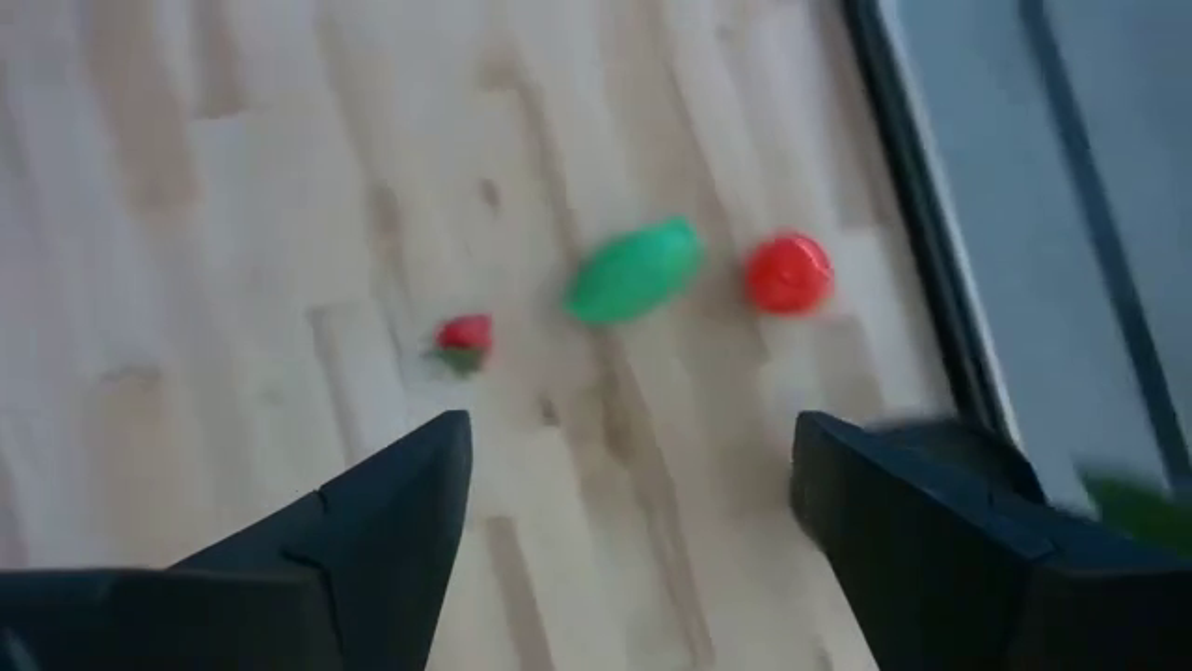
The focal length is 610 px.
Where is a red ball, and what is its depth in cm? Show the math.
Location: (788, 271)
Edge pixels: (747, 289), (830, 261)
Size in pixels = sqrt((830 - 747)^2 + (289 - 261)^2) = 88 px
Actual size: about 5.3 cm
Distance = focal length * actual size / size in pixels = 610 * 5.3 / 88 = 36.7 cm
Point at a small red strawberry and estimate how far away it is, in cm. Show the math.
Location: (466, 332)
Edge pixels: (436, 344), (490, 344)
Size in pixels = 490 - 436 = 54 px
Actual size: about 3.3 cm
Distance = focal length * actual size / size in pixels = 610 * 3.3 / 54 = 37.3 cm
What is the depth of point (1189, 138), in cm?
166.8
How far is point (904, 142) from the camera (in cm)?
42.4
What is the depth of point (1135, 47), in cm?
166.6
